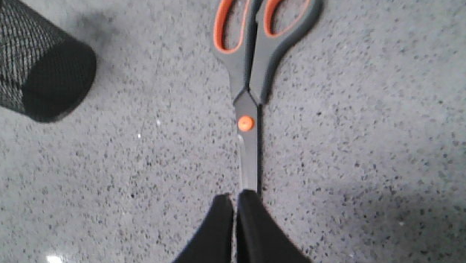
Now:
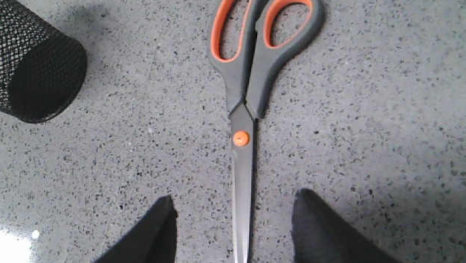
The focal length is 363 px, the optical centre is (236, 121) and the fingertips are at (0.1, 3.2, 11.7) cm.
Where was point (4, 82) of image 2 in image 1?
[18, 83]
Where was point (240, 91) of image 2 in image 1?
[244, 79]
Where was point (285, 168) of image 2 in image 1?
[289, 149]
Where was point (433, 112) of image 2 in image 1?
[432, 86]
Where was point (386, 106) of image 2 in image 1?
[386, 84]
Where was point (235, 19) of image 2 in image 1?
[236, 13]
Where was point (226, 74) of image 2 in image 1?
[229, 64]
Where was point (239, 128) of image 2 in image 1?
[244, 113]
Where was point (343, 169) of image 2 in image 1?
[347, 147]
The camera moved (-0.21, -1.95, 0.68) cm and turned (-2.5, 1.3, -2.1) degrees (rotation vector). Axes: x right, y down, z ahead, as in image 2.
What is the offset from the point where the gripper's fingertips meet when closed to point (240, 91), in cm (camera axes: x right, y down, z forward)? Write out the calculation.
In image 1: (244, 79)
Lens distortion: small
Corrected for the turn = (244, 79) rotated by (2.5, -1.3, 2.1) degrees = (238, 63)
Disparity in y = 63 − 91 = -28 px
Pixels from centre = 63 − 121 = -58 px
Depth = (focal length × move down − pixels from centre × move ahead) ÷ disparity = (363 × (-1.95) − (-58) × 0.68) ÷ (-28) = (-707.85 − (-39.44)) ÷ (-28) = -668.41 ÷ (-28) = 23.9 cm
Right of the camera = (x − centre x) × depth ÷ focal length = (240 − 236) × 23.9 ÷ 363 = 0.3 cm
Down from the camera = (y − centre y) × depth ÷ focal length = (91 − 121) × 23.9 ÷ 363 = -2.0 cm
From the fingertips = (right, down, depth) − fingertips = (0.3, -2.0, 23.9) − (0.1, 3.2, 11.7) = (0.2, -5.2, 12.2) cm
Would the fingertips close on that exact spot? no
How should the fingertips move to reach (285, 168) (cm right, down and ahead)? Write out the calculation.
In image 1: (289, 149)
Lens distortion: small
Corrected for the turn = (289, 149) rotated by (2.5, -1.3, 2.1) degrees = (280, 135)
Disparity in y = 135 − 168 = -33 px
Pixels from centre = 135 − 121 = 14 px
Depth = (focal length × move down − pixels from centre × move ahead) ÷ disparity = (363 × (-1.95) − 14 × 0.68) ÷ (-33) = (-707.85 − 9.52) ÷ (-33) = -717.37 ÷ (-33) = 21.7 cm
Right of the camera = (x − centre x) × depth ÷ focal length = (285 − 236) × 21.7 ÷ 363 = 2.9 cm
Down from the camera = (y − centre y) × depth ÷ focal length = (168 − 121) × 21.7 ÷ 363 = 2.8 cm
From the fingertips = (right, down, depth) − fingertips = (2.9, 2.8, 21.7) − (0.1, 3.2, 11.7) = (2.8, -0.4, 10.0) cm
Would the fingertips close on that exact spot? no
